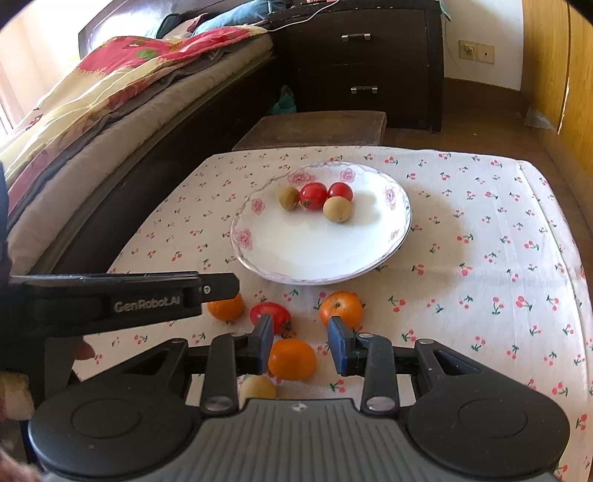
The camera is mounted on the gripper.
Q1. Ignore everything else; how wide is the tomato at (314, 193)?
A1. 3.1cm

Q2. Pick the farther one: the dresser at (363, 54) or the plate at (297, 246).
A2. the dresser

